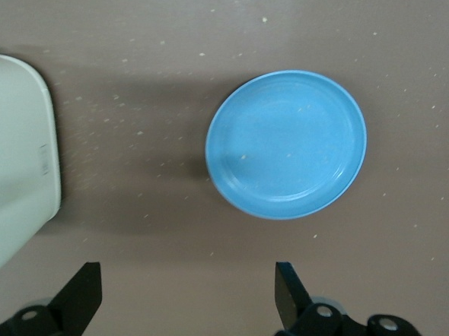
If the camera had to face away from the cream toaster, which way would it rotate, left or right?
Answer: right
Suppose a fan blew on the cream toaster from the side that faces away from the centre of the picture. Which way would it get pushed, left or right?
Answer: right
